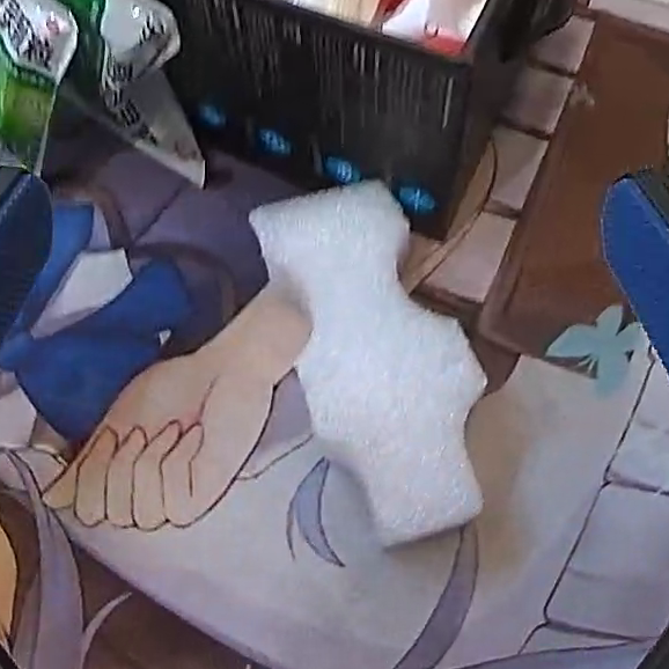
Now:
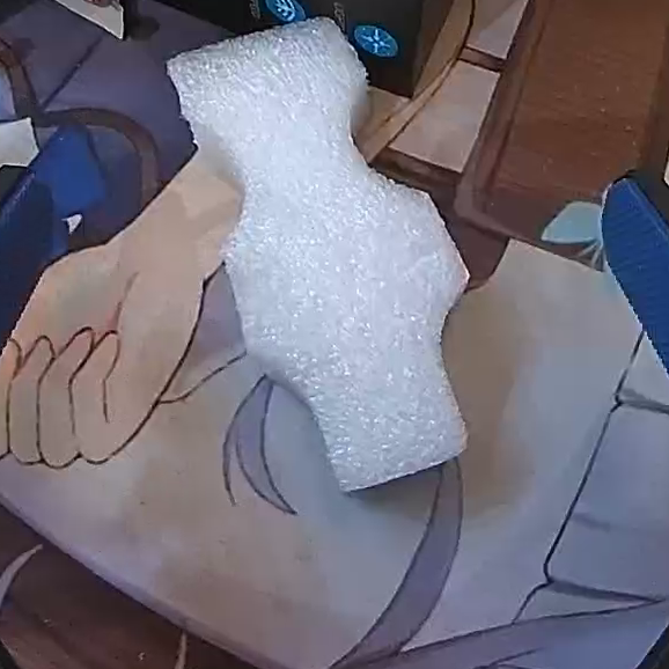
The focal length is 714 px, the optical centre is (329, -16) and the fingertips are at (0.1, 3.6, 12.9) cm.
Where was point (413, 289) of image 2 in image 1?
[443, 390]
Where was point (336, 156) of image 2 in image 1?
[384, 289]
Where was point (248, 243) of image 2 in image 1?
[317, 355]
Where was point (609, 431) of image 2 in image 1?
[598, 504]
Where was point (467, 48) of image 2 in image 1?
[489, 199]
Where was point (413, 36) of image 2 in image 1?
[447, 194]
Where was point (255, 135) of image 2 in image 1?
[321, 273]
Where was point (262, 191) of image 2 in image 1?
[327, 316]
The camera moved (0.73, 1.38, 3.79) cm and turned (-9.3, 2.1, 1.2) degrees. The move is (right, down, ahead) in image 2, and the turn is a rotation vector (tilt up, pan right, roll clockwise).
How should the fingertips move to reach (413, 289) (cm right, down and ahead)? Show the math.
Match in image 1: (443, 390)
Lens distortion: too large to triangulate
Depth ≈ 11.1 cm
Right of the camera ≈ 1.4 cm
Down from the camera ≈ 5.1 cm
Offset = (right, down, depth) - fingertips = (1.4, 5.1, 11.1) - (0.1, 3.6, 12.9) = (1.3, 1.5, -1.8) cm
Between the fingers? yes
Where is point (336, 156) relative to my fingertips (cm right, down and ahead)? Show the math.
Match in image 1: (384, 289)
Lens distortion: too large to triangulate
Depth ≈ 12.8 cm
Right of the camera = (x - centre x) × depth / focal length = (336 - 329) × 12.8 / 714 = 0.1 cm
Down from the camera = (y - centre y) × depth / focal length = (156 - (-16)) × 12.8 / 714 = 3.1 cm
Offset = (right, down, depth) - fingertips = (0.1, 3.1, 12.8) - (0.1, 3.6, 12.9) = (0.0, -0.5, -0.1) cm
Between the fingers? yes
